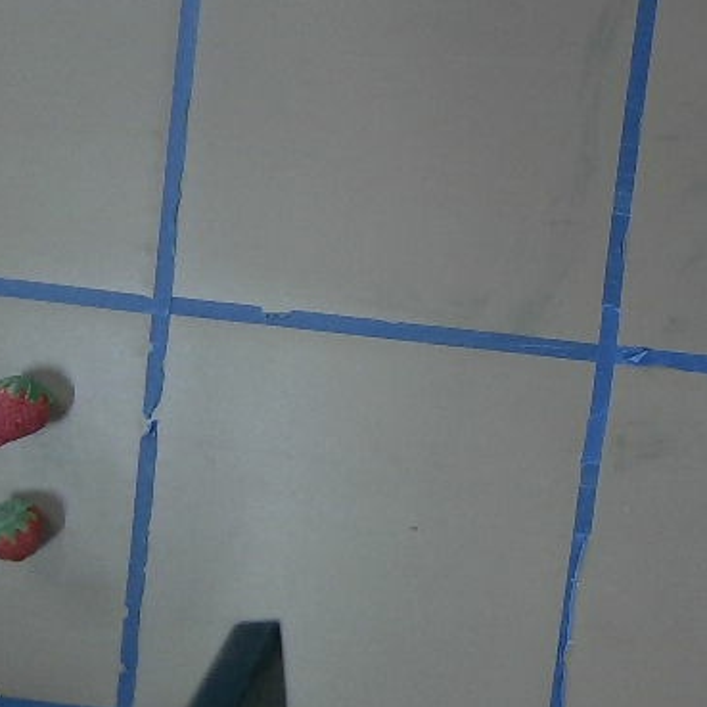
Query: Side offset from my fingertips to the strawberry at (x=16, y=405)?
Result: Something like 0.256 meters left.
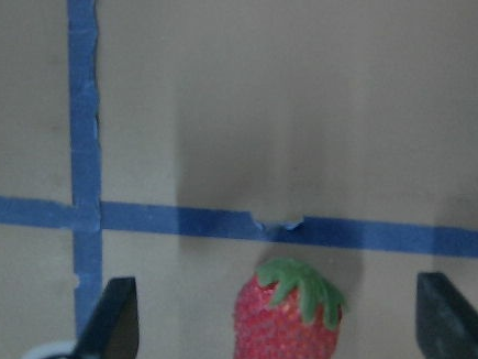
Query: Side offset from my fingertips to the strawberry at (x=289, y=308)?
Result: Something like 0.003 meters right.
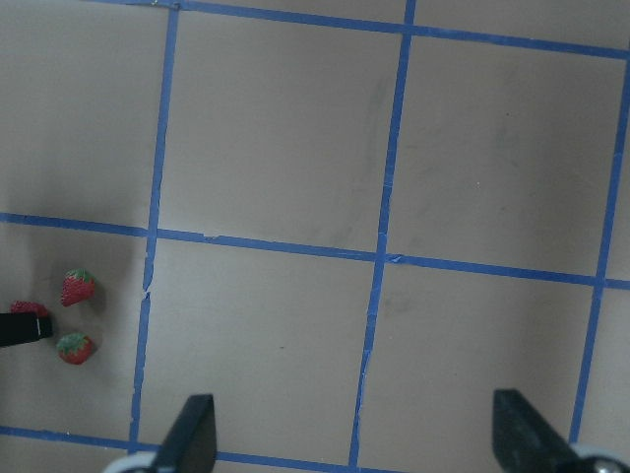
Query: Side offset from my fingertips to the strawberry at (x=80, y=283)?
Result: Something like 0.254 meters left.
